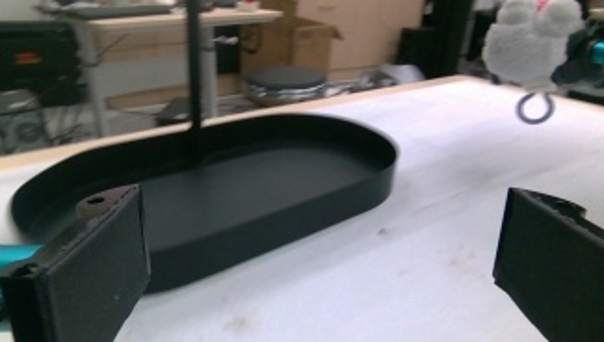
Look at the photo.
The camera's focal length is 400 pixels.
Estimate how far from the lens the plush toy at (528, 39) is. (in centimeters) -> 27.5 cm.
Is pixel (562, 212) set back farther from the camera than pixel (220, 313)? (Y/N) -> N.
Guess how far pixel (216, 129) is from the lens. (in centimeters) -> 38.1 cm.
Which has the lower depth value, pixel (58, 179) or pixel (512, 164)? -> Pixel (58, 179).
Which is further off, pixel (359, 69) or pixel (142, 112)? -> Pixel (359, 69).
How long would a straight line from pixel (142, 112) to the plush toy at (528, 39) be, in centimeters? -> 244.0 cm.
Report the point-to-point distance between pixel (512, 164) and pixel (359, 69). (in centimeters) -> 318.8 cm.
